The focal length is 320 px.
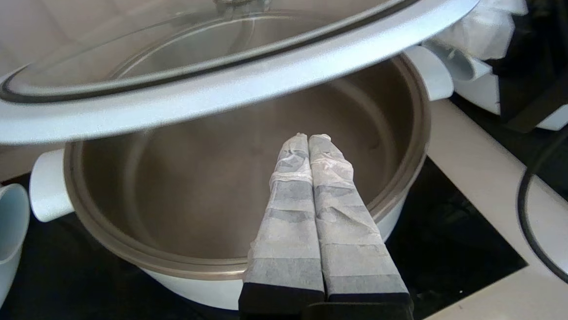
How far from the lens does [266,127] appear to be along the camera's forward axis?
1.352 feet

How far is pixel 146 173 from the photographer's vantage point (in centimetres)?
35.9

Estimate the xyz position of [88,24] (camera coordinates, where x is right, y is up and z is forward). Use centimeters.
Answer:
(-26.1, 18.2, 42.4)

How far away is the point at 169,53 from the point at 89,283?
272 mm

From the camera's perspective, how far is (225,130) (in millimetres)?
415

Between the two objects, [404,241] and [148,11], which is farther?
[148,11]

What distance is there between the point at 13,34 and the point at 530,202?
636mm

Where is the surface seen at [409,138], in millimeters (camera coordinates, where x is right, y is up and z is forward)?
(99, 17, 254)

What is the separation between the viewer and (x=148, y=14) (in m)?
0.44

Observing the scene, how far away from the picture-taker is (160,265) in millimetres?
198

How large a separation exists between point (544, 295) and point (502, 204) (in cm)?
9.1

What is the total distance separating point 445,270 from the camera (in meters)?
0.30

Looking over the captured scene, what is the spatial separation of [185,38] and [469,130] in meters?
0.37

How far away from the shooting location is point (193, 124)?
0.41m

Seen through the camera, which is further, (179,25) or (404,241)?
(179,25)

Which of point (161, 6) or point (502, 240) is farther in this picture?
point (161, 6)

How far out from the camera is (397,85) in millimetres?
307

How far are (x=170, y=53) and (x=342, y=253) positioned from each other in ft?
1.25

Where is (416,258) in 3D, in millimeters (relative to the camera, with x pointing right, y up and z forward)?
(127, -95, 305)

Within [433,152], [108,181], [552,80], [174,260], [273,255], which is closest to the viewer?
[273,255]

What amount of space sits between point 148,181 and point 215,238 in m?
0.11

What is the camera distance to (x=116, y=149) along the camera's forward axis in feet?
1.11

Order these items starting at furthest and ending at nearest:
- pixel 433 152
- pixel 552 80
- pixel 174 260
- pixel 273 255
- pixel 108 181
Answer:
pixel 433 152 → pixel 108 181 → pixel 174 260 → pixel 552 80 → pixel 273 255
